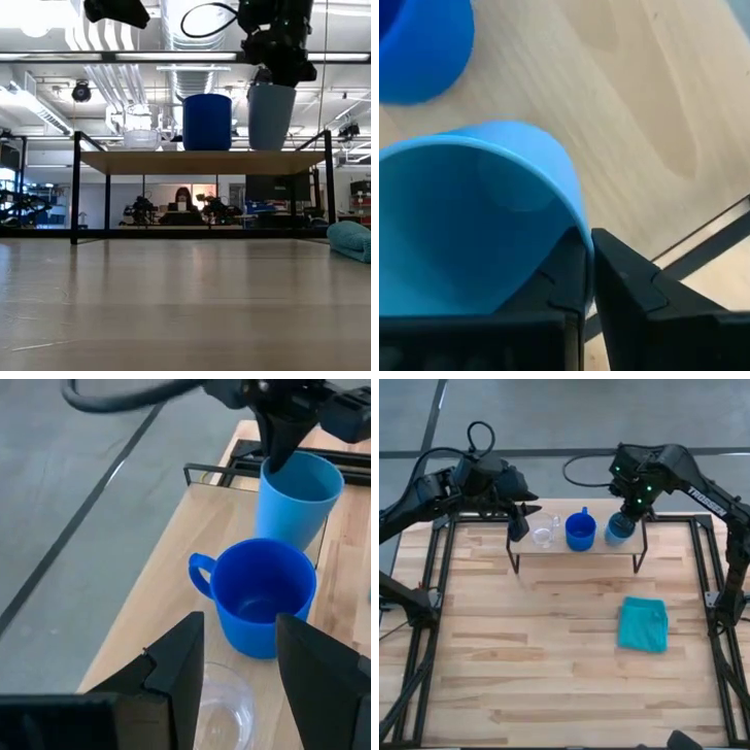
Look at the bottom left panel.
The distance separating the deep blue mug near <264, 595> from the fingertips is 0.236 meters.
